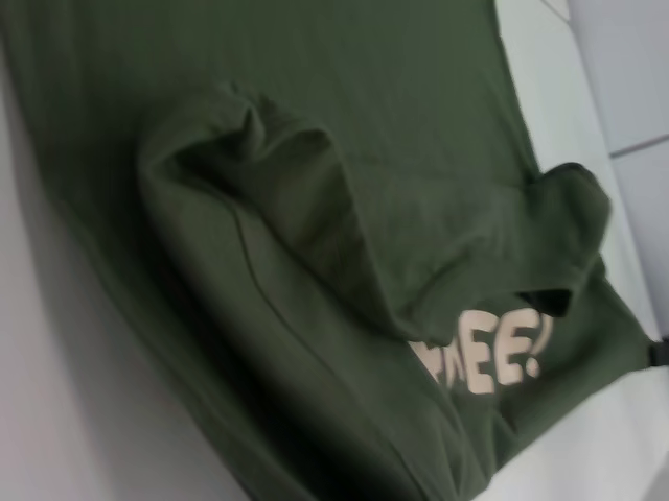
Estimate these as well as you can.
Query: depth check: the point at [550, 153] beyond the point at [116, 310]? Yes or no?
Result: yes
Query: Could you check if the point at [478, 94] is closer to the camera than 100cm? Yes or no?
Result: yes
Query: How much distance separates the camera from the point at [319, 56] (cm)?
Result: about 36.4cm
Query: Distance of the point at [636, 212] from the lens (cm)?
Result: about 89.6cm
